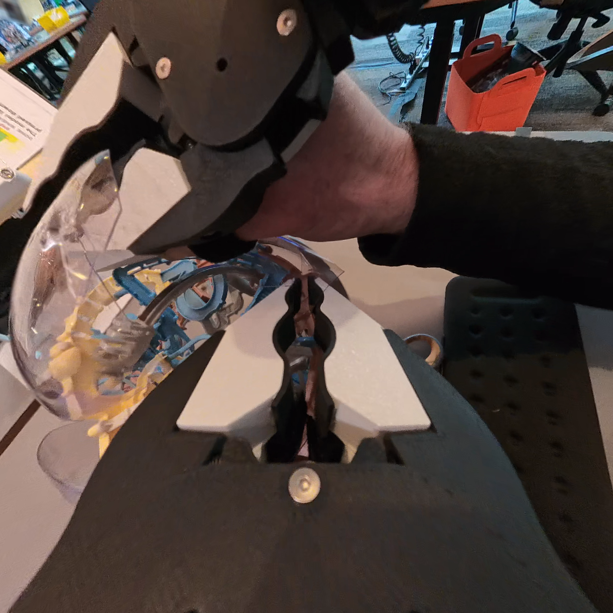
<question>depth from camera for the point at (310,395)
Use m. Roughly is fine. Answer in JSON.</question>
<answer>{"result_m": 0.13}</answer>
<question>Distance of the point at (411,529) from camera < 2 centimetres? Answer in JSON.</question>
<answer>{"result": false}</answer>
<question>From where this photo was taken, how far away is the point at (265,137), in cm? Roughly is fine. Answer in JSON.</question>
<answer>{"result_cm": 8}</answer>
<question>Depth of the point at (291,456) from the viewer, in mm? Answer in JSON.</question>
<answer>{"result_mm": 125}</answer>
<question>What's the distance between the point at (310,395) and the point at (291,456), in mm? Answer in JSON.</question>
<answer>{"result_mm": 30}</answer>
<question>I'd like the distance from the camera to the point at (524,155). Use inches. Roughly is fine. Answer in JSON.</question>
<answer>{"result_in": 5}</answer>
